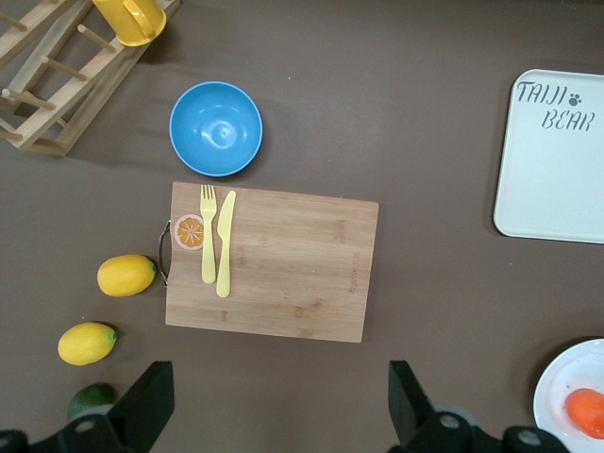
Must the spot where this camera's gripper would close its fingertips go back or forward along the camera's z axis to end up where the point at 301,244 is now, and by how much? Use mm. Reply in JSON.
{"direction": "forward", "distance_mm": 429}

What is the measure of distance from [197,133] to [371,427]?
1.912 feet

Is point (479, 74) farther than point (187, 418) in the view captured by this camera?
No

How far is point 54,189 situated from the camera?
58.9cm

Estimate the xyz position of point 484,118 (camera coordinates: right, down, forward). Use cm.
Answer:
(29.2, -18.2, 59.1)

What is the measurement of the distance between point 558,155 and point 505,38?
208 millimetres

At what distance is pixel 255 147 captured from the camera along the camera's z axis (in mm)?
545

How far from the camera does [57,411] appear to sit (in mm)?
633

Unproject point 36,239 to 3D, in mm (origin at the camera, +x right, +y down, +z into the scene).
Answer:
(-444, 14, 598)

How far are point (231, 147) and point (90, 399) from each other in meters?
0.463

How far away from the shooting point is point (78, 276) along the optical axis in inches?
23.89

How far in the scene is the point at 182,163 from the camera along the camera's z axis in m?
0.588

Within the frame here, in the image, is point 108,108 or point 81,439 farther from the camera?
point 108,108

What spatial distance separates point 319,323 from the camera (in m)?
0.611

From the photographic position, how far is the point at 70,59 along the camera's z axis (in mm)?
566

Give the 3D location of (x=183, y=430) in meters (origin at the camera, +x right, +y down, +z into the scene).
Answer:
(-0.215, 0.355, 0.642)

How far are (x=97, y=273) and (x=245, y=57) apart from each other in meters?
0.428

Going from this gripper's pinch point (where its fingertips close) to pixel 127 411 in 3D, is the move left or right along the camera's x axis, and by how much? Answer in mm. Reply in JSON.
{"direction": "left", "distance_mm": 45}

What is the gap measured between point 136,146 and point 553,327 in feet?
2.532

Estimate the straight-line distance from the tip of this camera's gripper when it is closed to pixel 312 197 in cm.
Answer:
43.7

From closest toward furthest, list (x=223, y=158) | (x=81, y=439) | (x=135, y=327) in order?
(x=81, y=439) < (x=223, y=158) < (x=135, y=327)

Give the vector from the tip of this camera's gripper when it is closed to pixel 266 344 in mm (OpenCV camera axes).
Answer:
(-56, 134, 462)

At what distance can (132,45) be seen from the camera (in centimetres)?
50.0

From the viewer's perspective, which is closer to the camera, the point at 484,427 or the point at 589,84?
the point at 589,84

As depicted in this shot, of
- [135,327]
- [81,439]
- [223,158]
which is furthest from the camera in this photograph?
[135,327]

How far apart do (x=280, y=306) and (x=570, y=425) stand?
56.2 centimetres

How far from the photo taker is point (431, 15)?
0.569 meters
